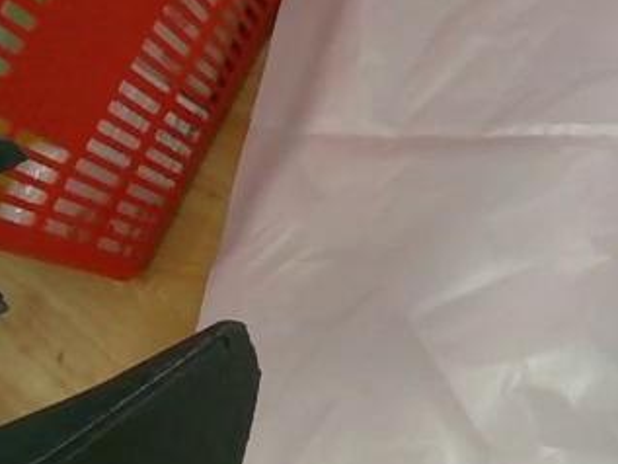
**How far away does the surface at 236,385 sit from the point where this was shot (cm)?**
The range from the camera to the surface at 236,385 is 14.6 centimetres.

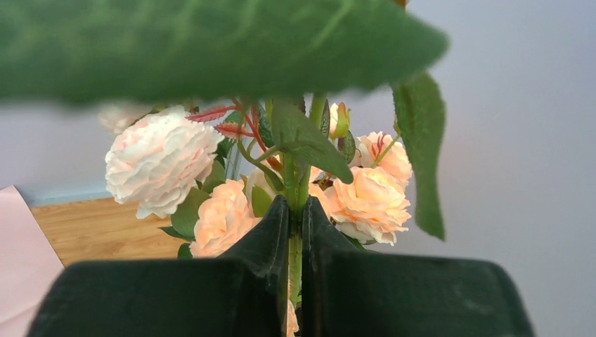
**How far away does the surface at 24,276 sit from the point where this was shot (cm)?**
The range from the camera to the surface at 24,276 is 50.5 centimetres.

